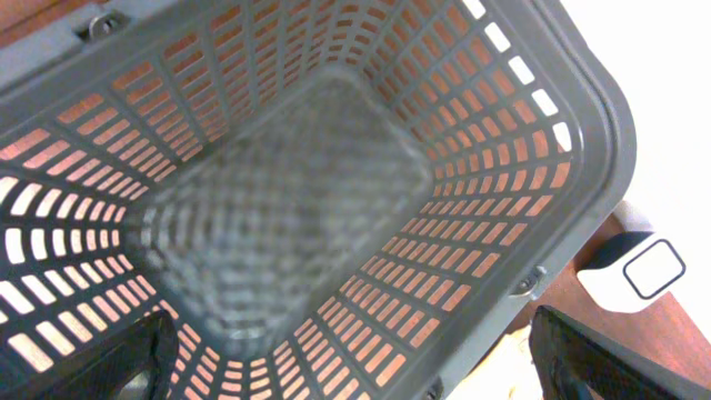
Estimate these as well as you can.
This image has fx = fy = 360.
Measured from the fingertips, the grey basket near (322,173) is 38.3 cm away.
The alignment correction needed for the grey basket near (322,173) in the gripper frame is 4.4 cm left and 10.3 cm down.
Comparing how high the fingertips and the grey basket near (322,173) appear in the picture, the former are lower.
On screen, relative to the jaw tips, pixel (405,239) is higher.
